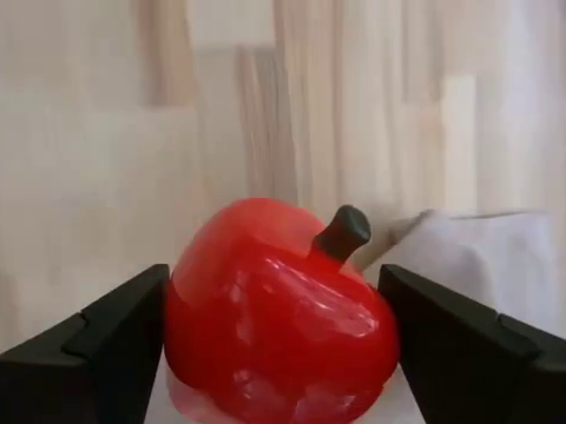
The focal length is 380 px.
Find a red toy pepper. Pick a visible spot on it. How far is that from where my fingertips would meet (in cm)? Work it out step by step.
Where the fingertips would meet: at (284, 280), depth: about 10.9 cm
Red toy pepper: at (280, 318), depth: about 7.6 cm
Forward = object depth - fingertip depth = 7.6 - 10.9 = -3.3 cm
Right of the fingertips: about -0.4 cm
Down from the fingertips: about 0.2 cm
Total distance = sqrt(forward^2 + right^2 + down^2) = sqrt((-3.3)^2 + (-0.4)^2 + 0.2^2) = 3.3 cm
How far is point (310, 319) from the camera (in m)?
0.076
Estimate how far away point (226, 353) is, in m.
0.077
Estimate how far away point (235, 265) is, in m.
0.078
